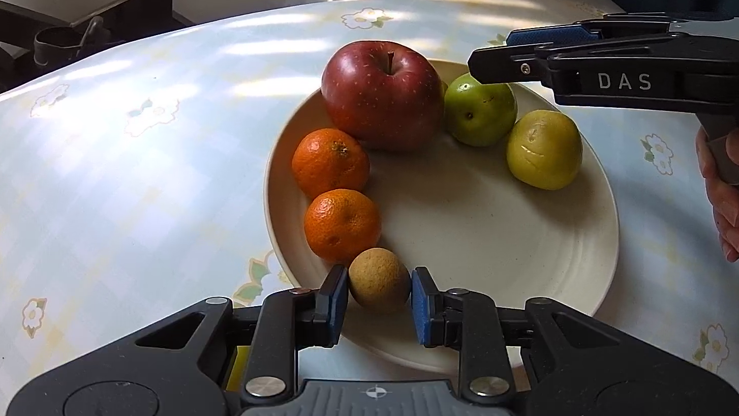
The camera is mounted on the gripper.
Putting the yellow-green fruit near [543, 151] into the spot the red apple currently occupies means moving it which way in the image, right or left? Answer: left
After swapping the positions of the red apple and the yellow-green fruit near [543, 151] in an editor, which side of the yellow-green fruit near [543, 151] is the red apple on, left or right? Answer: right
